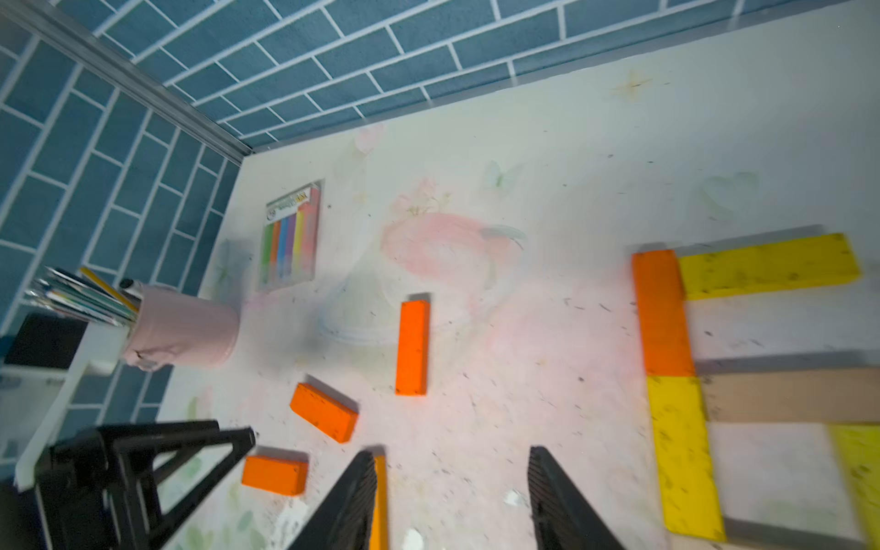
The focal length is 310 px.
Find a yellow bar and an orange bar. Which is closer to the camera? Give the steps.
Yellow bar: pixel (808, 262), depth ≈ 20.6 cm
Orange bar: pixel (664, 340), depth ≈ 22.7 cm
Comparison: 20.6 < 22.7
Closer: yellow bar
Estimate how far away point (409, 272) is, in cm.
36.3
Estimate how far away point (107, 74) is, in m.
0.46
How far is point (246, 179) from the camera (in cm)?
60.0
